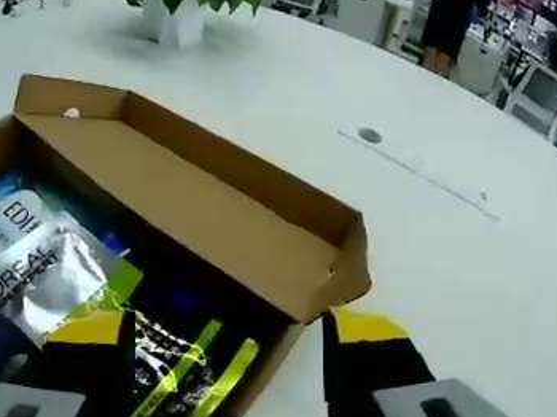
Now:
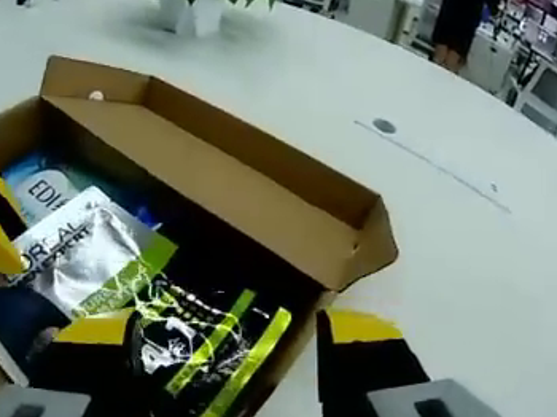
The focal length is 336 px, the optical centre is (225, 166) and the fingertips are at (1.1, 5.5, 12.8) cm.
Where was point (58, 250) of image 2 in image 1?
[27, 276]
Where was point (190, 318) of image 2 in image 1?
[155, 347]
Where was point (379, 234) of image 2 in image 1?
[356, 259]
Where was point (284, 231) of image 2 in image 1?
[257, 254]
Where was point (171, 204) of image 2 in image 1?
[138, 230]
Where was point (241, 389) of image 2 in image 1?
out of view
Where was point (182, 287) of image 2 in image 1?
[147, 316]
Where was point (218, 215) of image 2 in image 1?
[184, 244]
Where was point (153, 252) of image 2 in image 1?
[120, 279]
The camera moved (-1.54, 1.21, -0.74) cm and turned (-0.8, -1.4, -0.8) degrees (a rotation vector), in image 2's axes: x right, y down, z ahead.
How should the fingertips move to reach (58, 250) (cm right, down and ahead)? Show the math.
Same point in image 1: (27, 276)
Lens distortion: too large to triangulate
Depth ≈ 18.4 cm
Right of the camera ≈ -10.3 cm
Down from the camera ≈ 5.2 cm
From the fingertips = (right, down, depth) - fingertips = (-10.3, 5.2, 18.4) - (1.1, 5.5, 12.8) = (-11.4, -0.3, 5.6) cm
Between the fingers? no
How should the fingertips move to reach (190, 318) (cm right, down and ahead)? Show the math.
Same point in image 1: (155, 347)
Lens distortion: too large to triangulate
Depth ≈ 16.3 cm
Right of the camera ≈ -1.9 cm
Down from the camera ≈ 8.0 cm
From the fingertips = (right, down, depth) - fingertips = (-1.9, 8.0, 16.3) - (1.1, 5.5, 12.8) = (-3.0, 2.5, 3.5) cm
Between the fingers? no
